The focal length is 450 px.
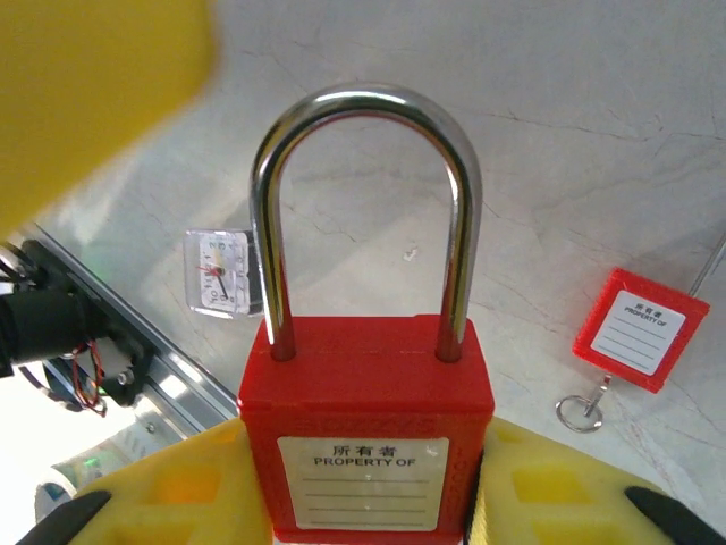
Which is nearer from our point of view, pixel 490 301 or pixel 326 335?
pixel 326 335

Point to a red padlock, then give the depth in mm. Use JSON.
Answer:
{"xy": [368, 426], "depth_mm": 69}

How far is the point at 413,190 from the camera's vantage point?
259mm

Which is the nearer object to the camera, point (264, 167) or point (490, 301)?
point (264, 167)

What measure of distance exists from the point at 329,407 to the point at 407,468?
0.018 meters

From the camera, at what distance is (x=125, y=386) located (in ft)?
1.268

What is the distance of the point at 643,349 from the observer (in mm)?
196

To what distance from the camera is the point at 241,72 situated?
30.8cm

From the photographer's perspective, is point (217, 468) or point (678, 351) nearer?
point (217, 468)

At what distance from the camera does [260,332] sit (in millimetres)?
83

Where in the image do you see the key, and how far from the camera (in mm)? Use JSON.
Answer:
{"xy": [583, 409], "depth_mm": 228}

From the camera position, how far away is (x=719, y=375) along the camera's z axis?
7.91 inches

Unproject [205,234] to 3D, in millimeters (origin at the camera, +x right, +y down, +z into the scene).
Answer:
(-104, -27, 304)

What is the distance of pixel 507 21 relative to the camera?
0.745 feet

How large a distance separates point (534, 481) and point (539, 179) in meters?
0.189

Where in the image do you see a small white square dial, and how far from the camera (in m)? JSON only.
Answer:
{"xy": [218, 273], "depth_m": 0.302}

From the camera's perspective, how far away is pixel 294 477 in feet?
0.250

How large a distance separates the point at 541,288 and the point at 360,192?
0.390 ft

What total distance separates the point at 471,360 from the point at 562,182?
0.181 meters

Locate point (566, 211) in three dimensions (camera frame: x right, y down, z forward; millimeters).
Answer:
(105, -31, 223)
